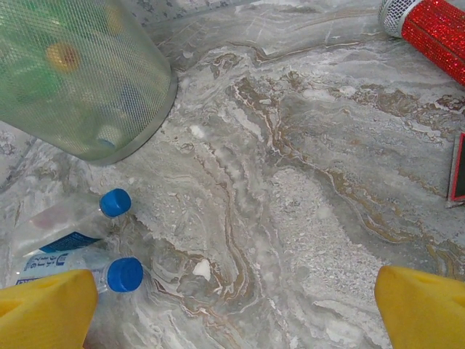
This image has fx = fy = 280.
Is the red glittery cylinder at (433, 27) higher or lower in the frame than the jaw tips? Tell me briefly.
In the frame, the red glittery cylinder at (433, 27) appears higher than the jaw tips.
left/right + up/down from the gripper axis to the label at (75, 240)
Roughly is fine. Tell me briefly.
You'd move 19 centimeters to the left and 14 centimeters down.
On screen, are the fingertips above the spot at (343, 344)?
Yes.
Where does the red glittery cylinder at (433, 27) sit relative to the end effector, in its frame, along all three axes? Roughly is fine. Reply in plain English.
Roughly 17 centimeters to the right, 8 centimeters up and 20 centimeters forward.
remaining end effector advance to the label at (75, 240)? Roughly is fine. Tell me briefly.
Estimated 20 centimeters.
